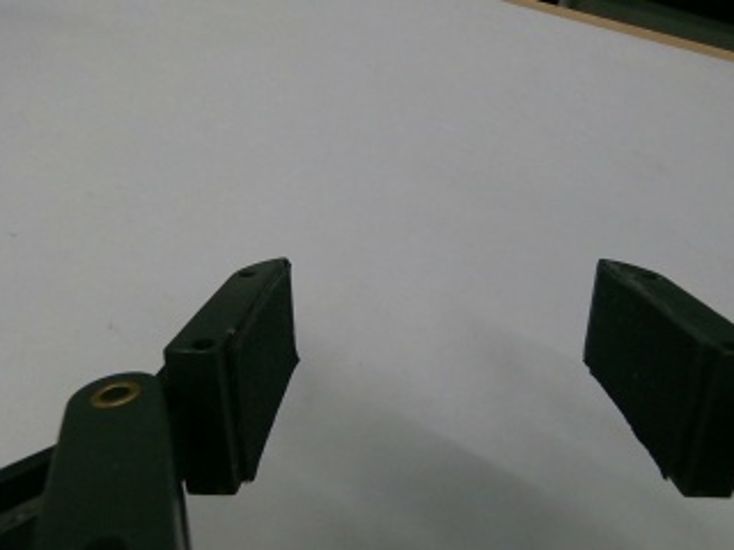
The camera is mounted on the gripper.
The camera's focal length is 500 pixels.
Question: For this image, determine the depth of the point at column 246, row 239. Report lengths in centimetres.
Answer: 16.7

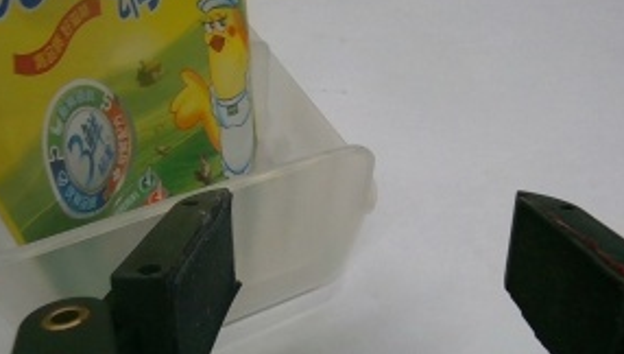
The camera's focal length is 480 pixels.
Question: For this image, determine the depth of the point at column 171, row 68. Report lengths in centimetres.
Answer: 17.3

